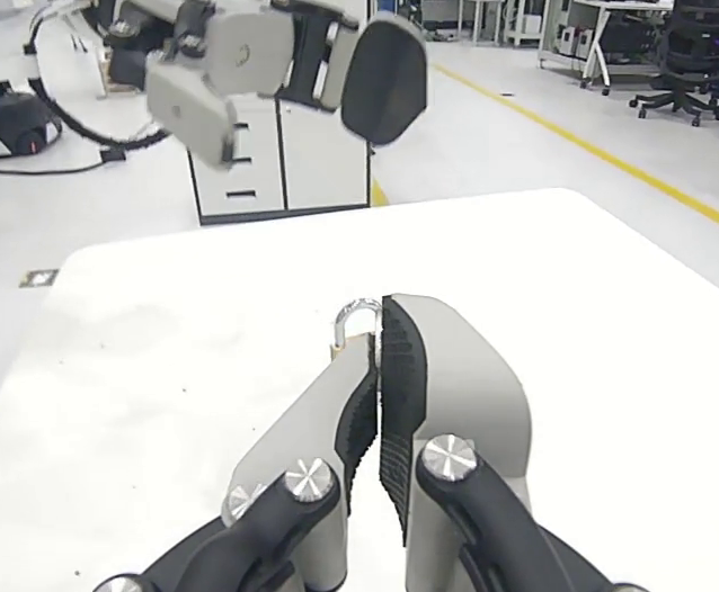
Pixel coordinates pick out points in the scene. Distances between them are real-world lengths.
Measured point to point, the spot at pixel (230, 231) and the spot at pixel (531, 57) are 6143 millimeters apart.
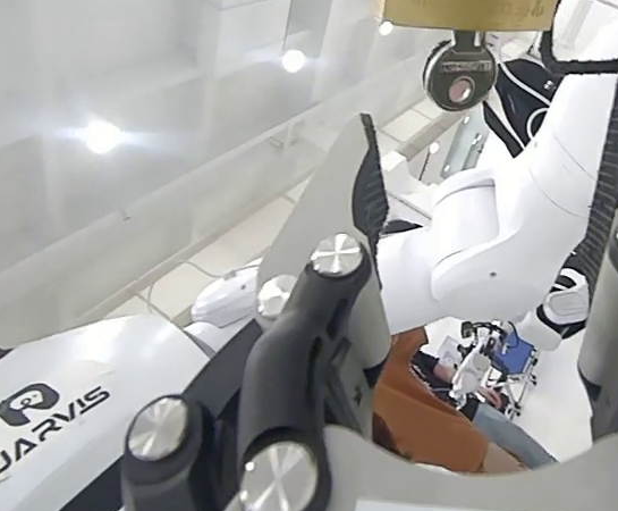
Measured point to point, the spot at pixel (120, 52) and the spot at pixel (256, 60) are 1094 millimeters apart.
